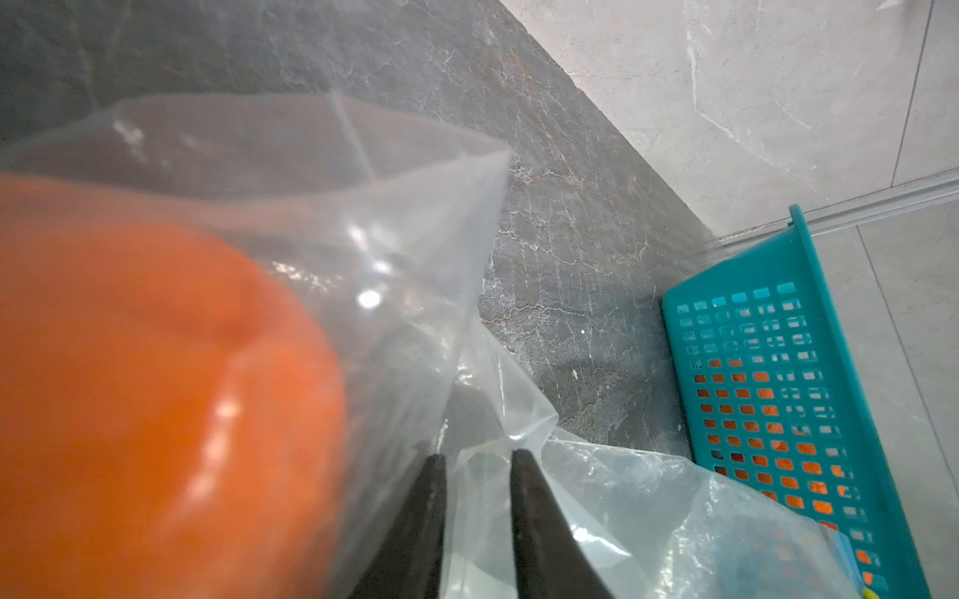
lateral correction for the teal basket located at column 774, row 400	Right
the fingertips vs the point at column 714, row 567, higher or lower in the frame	Higher
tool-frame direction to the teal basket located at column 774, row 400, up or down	Down
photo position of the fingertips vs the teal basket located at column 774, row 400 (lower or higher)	Lower
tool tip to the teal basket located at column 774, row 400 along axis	10.3 centimetres
